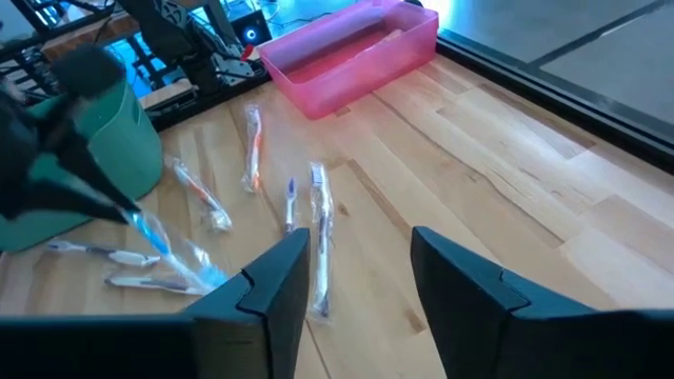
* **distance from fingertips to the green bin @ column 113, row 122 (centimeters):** 43.2
